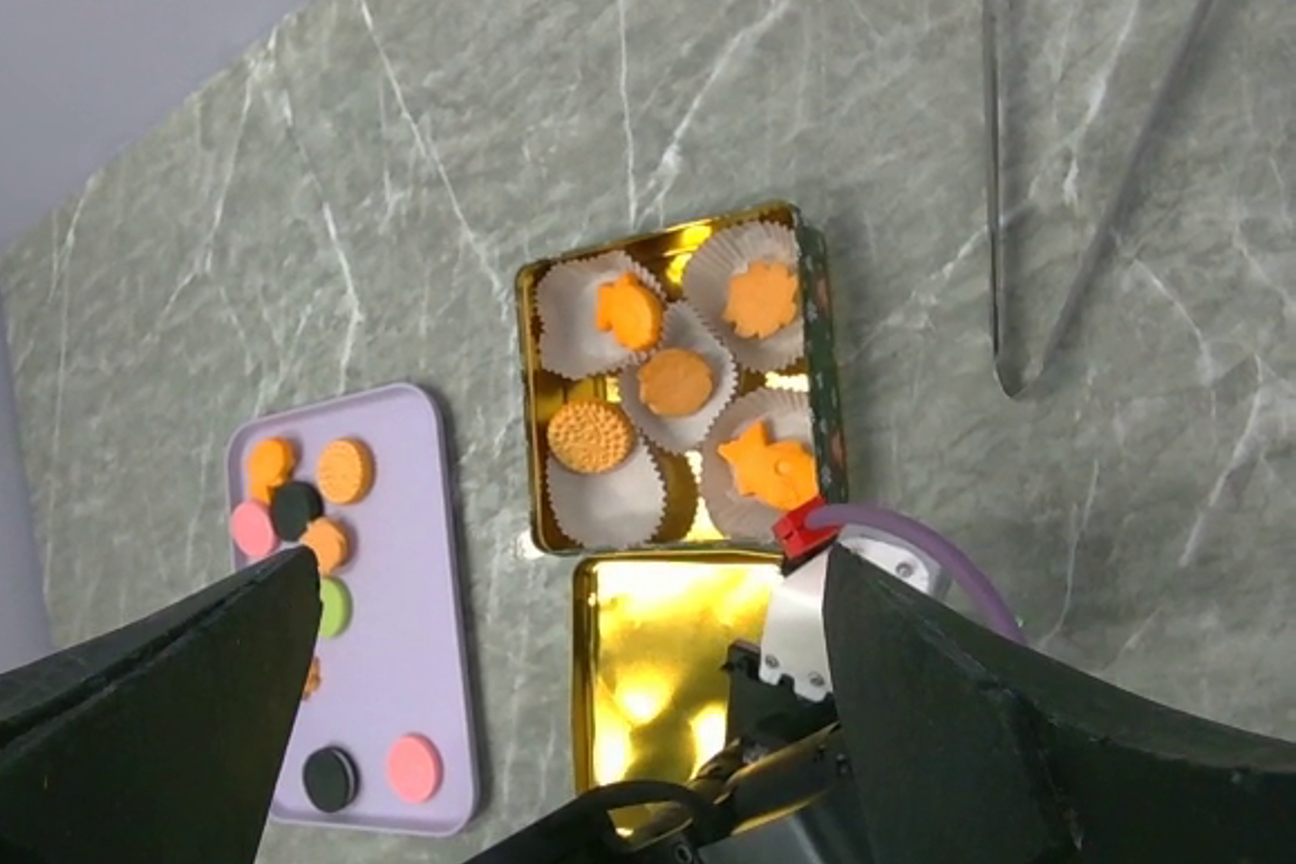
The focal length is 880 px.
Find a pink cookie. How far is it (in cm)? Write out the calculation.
Position in the image: (412, 764)
Edge pixels: (415, 735), (415, 802)
Span in the image = 802 - 735 = 67 px
Real span ≈ 4.6 cm
Distance from the camera = focal length · real span / span in the image = 880 · 4.6 / 67 = 60.4 cm
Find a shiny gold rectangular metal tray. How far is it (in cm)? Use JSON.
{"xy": [665, 249], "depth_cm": 49.0}
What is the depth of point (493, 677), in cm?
58.0
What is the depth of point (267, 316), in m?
0.698
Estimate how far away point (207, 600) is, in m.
0.118
